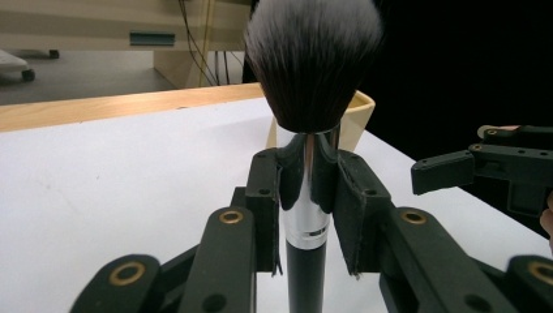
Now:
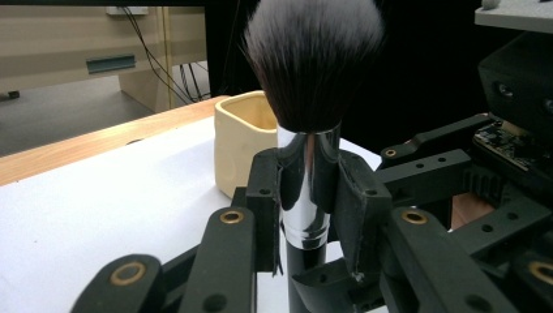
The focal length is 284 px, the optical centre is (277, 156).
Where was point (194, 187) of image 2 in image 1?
[241, 158]
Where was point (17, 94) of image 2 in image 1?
[57, 55]
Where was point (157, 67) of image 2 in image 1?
[194, 49]
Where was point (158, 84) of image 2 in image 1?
[191, 66]
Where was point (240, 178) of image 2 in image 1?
hidden
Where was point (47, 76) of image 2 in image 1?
[91, 40]
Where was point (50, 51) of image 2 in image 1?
[99, 17]
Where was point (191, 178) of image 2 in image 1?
[237, 149]
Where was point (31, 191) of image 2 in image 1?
[92, 133]
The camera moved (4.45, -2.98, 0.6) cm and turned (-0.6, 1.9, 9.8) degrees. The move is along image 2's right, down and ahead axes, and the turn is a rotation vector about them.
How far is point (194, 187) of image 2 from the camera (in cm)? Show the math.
Match in image 1: (241, 158)
Lens distortion: small
Without the rotation = (241, 158) rotated by (0.6, -1.9, -9.8) degrees = (232, 162)
Shift in x = 232 − 194 = 38 px
Pixels from centre = 232 − 277 = -45 px
Depth = (focal length × move right − pixels from centre × move ahead) / shift = (284 × 4.45 − (-45) × 0.6) / 38 = (1263.8 − (-27)) / 38 = 1290.8 / 38 = 34.0 cm
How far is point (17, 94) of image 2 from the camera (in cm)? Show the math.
Match in image 1: (57, 55)
Lens distortion: small
Without the rotation = (57, 55) rotated by (0.6, -1.9, -9.8) degrees = (26, 90)
Shift in x = 26 − 17 = 9 px, too small to triangulate
Depth ≈ 165.5 cm
